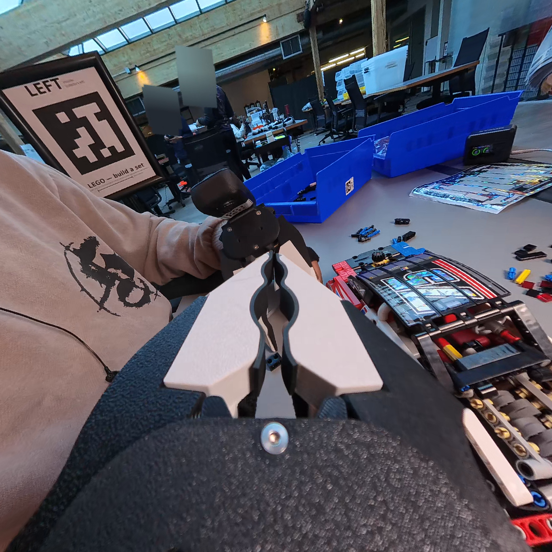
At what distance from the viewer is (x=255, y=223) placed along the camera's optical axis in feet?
0.894

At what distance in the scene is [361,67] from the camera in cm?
394.3

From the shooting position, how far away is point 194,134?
104.55 inches

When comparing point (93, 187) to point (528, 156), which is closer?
point (528, 156)

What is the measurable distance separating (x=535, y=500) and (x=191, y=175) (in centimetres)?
356.6

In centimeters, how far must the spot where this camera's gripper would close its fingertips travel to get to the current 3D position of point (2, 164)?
35.8

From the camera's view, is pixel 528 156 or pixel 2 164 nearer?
pixel 2 164

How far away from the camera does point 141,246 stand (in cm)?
37.3

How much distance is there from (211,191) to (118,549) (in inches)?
7.91

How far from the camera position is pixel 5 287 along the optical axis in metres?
0.203

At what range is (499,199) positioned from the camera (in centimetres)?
36.3

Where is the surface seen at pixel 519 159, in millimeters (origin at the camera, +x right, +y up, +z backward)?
(491, 235, -466)

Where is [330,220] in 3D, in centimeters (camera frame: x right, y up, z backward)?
(11.4, 11.6, -48.7)

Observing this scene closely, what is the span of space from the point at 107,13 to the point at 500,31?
20.339 feet

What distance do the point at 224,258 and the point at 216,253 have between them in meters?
0.105

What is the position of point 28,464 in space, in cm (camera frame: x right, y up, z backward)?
(-17.3, -13.2, -16.1)

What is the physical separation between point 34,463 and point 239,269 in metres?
0.217

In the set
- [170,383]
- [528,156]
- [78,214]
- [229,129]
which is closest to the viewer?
[170,383]

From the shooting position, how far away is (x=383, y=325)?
0.188 meters

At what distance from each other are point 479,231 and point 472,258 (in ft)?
0.216

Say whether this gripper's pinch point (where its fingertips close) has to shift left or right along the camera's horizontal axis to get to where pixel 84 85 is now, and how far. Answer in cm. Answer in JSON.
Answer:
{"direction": "left", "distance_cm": 47.0}

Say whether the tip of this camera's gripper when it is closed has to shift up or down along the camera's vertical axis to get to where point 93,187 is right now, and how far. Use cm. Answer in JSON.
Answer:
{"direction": "up", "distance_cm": 23.2}

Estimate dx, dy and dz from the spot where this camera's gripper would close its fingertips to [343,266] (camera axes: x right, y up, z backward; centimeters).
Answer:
(7.8, -0.3, -11.7)

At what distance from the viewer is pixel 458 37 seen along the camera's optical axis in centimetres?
415.3

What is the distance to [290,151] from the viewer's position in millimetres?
2539

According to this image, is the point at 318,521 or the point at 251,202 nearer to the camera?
the point at 318,521

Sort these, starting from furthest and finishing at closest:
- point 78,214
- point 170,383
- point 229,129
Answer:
point 229,129, point 78,214, point 170,383
